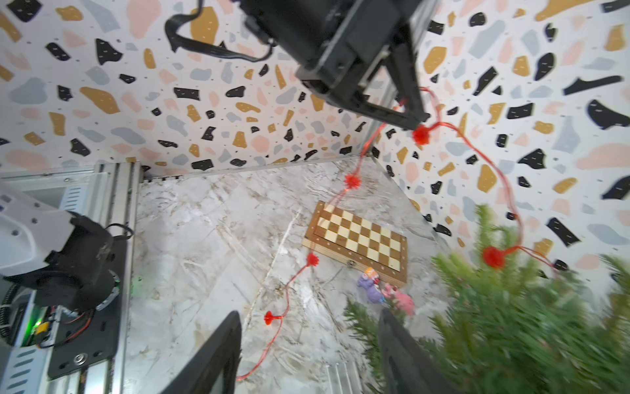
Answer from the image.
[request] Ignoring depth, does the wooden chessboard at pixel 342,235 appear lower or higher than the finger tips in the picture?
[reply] higher
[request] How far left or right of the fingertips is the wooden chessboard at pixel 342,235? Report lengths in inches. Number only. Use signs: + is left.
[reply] -2.8
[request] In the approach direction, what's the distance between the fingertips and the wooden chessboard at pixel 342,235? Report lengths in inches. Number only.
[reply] 14.2
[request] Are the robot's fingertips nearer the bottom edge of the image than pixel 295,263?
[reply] yes
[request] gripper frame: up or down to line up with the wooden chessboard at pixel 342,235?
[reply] down
